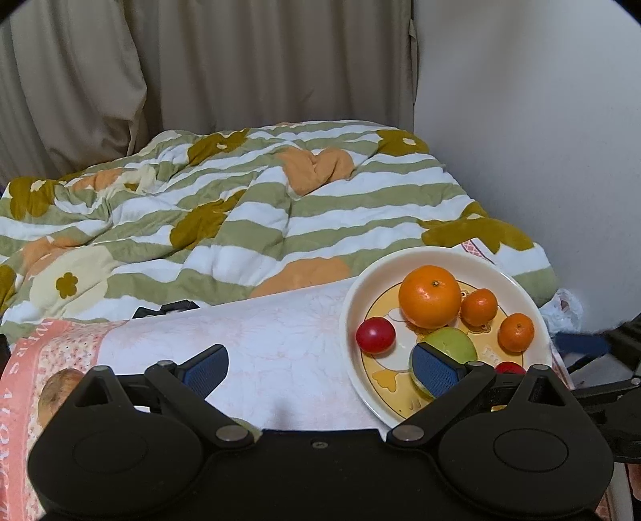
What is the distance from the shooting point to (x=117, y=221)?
0.706 meters

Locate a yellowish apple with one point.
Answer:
[56,391]

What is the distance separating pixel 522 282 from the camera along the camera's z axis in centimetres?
43.4

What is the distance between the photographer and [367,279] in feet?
0.892

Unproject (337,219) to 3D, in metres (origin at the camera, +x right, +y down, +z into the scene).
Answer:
(0.038, -0.138, 0.687)

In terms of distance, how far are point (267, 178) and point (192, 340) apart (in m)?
0.537

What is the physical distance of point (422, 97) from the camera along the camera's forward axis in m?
1.017

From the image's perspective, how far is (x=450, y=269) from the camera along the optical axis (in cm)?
29.8

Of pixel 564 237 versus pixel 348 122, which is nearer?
pixel 564 237

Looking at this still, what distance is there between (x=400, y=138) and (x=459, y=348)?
94.0 cm

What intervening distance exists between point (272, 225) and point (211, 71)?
0.879 m

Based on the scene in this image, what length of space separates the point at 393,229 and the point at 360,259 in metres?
0.111

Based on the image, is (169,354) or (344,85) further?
(344,85)

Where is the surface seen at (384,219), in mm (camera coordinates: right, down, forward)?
(144, -135, 654)

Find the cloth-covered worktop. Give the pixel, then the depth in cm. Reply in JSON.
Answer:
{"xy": [261, 341], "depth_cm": 26.8}

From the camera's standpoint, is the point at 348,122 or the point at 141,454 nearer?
the point at 141,454

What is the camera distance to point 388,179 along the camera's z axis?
76.8 centimetres

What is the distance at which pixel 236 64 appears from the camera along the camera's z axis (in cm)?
95.0

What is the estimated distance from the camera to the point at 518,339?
0.226 m
